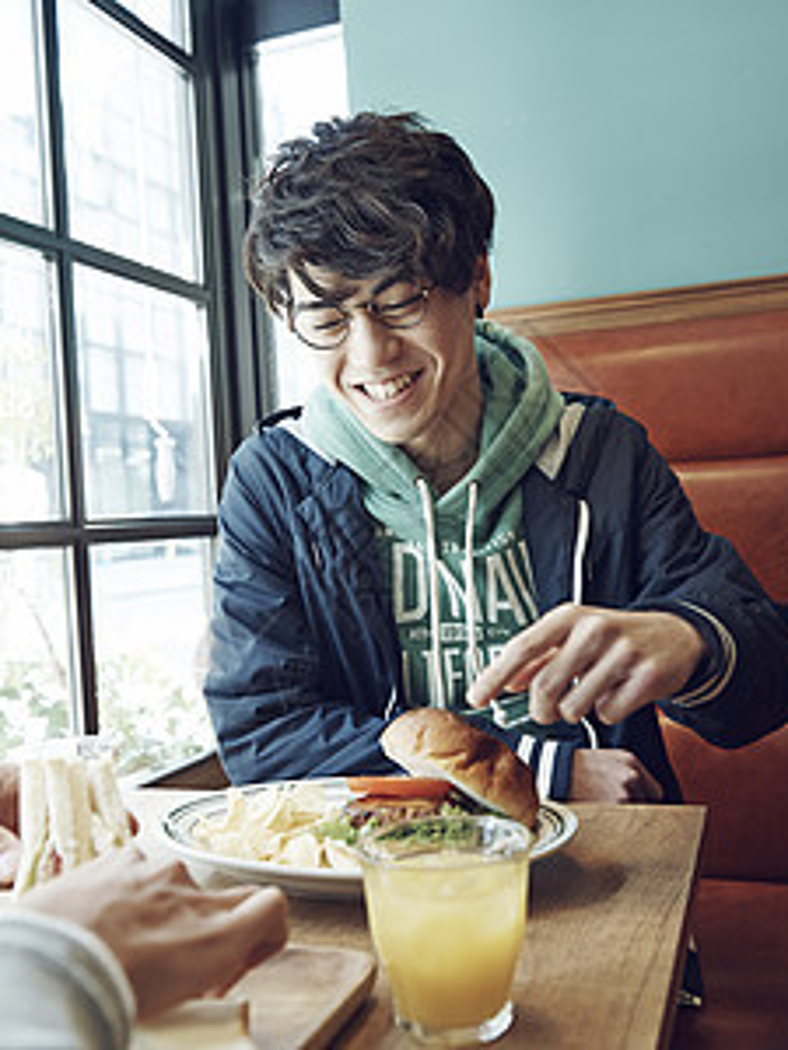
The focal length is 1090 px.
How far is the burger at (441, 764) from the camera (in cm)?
89.1
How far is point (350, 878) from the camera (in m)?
0.816
